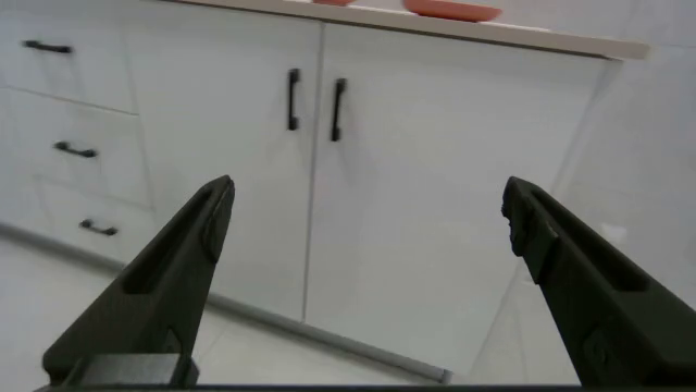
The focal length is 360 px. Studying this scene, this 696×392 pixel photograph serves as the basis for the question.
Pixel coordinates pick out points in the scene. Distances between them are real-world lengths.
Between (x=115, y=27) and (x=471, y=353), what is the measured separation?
36.66 inches

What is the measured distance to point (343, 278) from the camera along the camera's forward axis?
73.7 cm

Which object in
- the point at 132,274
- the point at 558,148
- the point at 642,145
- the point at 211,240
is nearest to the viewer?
the point at 132,274

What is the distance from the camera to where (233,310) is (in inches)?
38.27

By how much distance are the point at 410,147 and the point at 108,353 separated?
53.8cm

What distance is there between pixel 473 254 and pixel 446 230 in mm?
64

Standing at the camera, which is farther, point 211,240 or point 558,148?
point 558,148

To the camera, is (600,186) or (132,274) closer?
(132,274)

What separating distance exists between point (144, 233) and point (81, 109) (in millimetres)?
314

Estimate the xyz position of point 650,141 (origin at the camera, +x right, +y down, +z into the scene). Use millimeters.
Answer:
(865, -151, 980)

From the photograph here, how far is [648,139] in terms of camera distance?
981 millimetres

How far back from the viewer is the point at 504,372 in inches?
34.47

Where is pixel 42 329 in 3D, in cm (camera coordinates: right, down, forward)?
(-75.7, 33.9, 88.2)

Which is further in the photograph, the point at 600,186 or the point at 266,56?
the point at 600,186

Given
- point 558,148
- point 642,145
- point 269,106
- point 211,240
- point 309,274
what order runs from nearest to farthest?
point 211,240 < point 558,148 < point 269,106 < point 309,274 < point 642,145

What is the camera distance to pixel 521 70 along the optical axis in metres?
0.475

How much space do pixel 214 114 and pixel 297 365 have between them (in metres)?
0.608

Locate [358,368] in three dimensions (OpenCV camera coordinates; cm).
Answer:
(3.4, 42.2, 85.5)

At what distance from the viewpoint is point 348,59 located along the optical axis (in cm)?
54.3

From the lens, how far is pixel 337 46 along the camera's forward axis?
54.0 cm

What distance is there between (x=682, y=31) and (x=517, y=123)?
75.2 cm

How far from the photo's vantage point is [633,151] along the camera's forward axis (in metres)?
1.006

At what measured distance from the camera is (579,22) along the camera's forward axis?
35.97 inches
